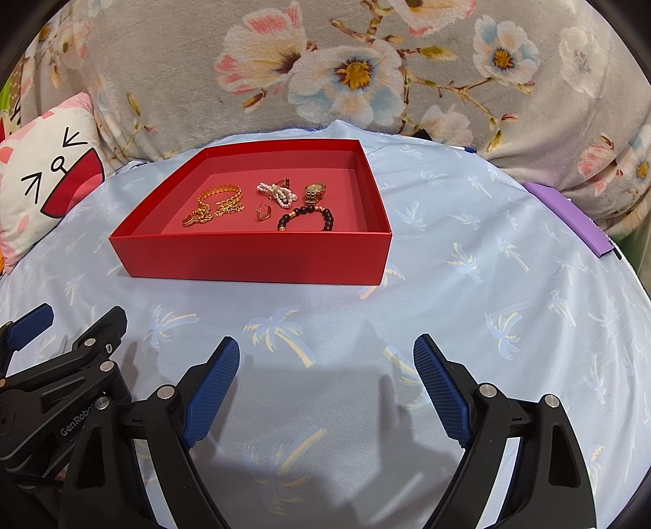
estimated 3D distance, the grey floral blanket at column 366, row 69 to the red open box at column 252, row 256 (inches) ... 16.5
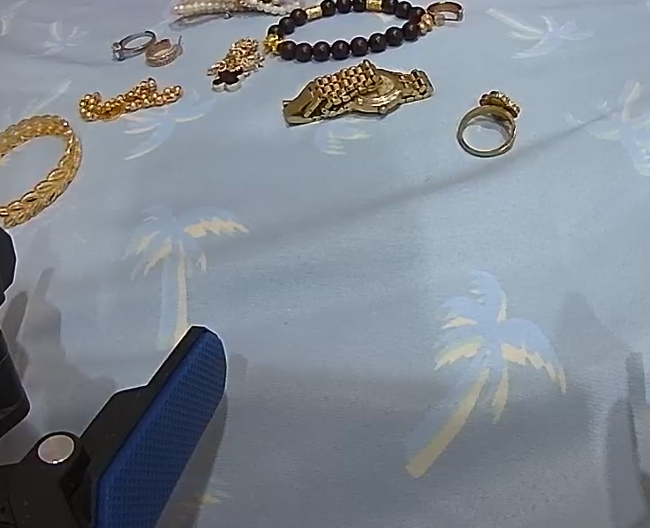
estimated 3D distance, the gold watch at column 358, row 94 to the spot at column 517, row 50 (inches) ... 3.0
